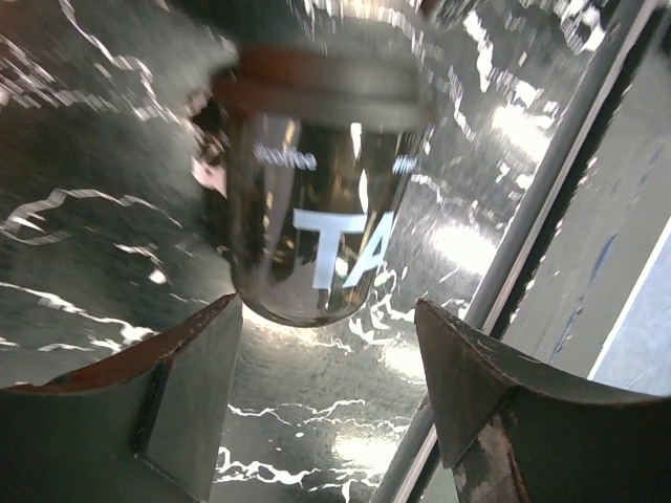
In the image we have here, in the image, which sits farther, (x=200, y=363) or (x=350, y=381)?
(x=350, y=381)

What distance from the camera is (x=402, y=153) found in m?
0.144

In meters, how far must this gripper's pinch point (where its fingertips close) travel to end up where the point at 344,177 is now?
0.047

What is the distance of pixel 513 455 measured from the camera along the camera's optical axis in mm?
72

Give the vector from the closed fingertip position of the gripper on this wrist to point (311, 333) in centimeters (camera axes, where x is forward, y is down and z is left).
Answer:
(9.3, 2.7, 1.3)

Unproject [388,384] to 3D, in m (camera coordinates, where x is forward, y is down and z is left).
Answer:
(0.275, 0.087, -0.035)

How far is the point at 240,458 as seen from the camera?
244 millimetres

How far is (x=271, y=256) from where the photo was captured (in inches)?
6.17

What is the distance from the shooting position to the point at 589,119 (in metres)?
0.293

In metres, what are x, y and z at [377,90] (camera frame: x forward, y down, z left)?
(0.132, -0.053, -0.013)

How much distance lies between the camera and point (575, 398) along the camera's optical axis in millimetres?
60

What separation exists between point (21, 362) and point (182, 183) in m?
0.110

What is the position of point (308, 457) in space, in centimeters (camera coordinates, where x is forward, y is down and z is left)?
(26.4, 13.1, 1.8)

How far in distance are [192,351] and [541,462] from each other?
2.89 inches

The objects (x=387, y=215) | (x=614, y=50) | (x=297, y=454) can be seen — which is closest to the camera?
(x=387, y=215)

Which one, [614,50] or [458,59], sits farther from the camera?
[614,50]

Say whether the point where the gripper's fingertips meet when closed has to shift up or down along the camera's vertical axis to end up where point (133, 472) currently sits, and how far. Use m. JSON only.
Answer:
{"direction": "down", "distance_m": 0.018}

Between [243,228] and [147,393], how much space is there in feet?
0.312

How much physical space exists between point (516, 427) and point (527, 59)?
0.840 feet

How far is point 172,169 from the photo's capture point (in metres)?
0.191

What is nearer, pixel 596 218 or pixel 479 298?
pixel 479 298

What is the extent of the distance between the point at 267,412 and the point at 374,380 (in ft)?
0.237

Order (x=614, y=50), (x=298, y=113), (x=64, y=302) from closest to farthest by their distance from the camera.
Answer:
1. (x=298, y=113)
2. (x=64, y=302)
3. (x=614, y=50)

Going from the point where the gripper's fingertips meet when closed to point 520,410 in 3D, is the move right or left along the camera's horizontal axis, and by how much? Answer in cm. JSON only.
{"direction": "right", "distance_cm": 3.3}

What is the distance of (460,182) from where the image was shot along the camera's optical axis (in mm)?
258

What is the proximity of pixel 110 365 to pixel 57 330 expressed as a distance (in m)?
0.136

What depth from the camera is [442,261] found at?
10.56 inches
